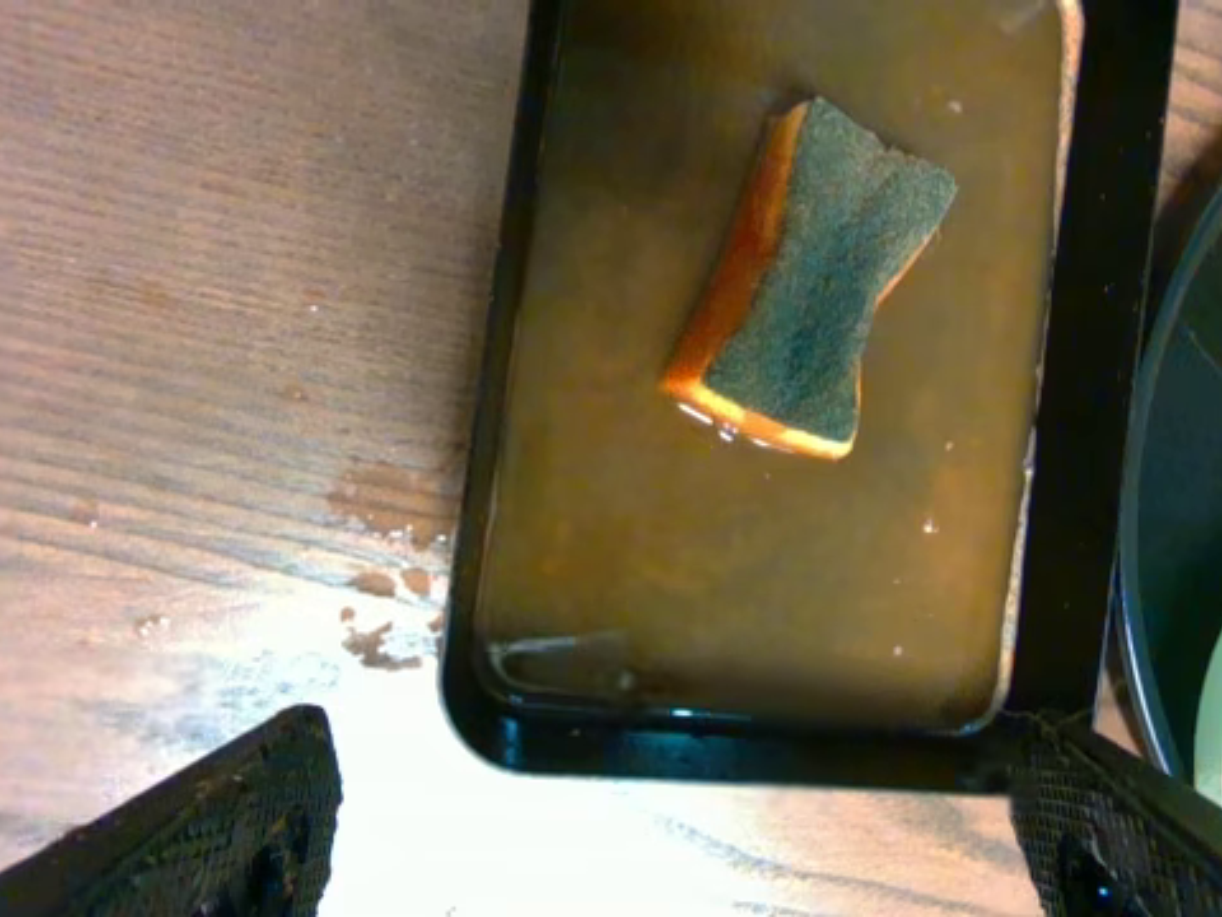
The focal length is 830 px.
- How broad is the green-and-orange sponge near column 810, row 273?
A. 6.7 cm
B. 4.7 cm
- B
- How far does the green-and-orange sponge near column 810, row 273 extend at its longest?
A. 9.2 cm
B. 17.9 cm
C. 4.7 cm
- A
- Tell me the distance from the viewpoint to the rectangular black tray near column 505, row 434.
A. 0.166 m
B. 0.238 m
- B
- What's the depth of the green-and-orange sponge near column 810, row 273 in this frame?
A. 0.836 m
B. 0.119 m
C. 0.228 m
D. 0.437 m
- C
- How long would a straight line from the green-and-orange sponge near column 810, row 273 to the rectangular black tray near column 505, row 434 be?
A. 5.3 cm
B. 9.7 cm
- B
